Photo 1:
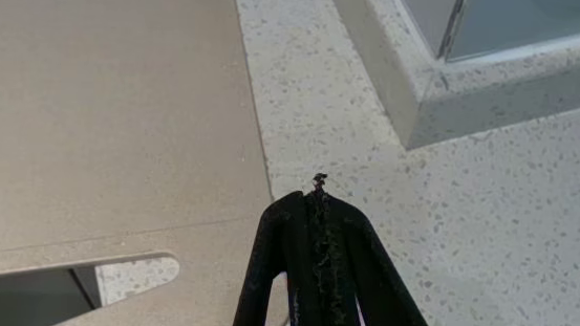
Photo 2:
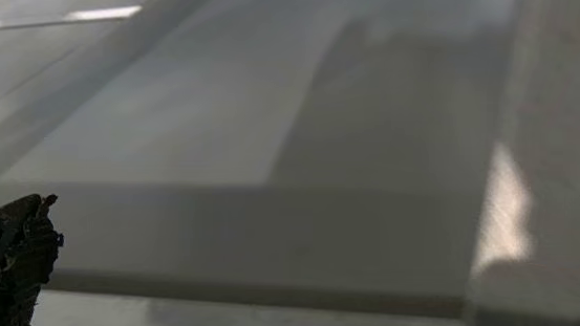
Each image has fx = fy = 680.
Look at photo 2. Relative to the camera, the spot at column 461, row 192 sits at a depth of 9.2 inches.
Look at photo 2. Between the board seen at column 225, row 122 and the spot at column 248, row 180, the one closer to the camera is the spot at column 248, row 180.
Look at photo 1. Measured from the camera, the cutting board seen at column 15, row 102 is 14.4 inches away.
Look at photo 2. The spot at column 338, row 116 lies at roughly 12.0 inches from the camera.
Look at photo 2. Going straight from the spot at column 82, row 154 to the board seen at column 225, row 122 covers 2.6 inches.
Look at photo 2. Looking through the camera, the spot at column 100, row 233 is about 9.2 inches away.
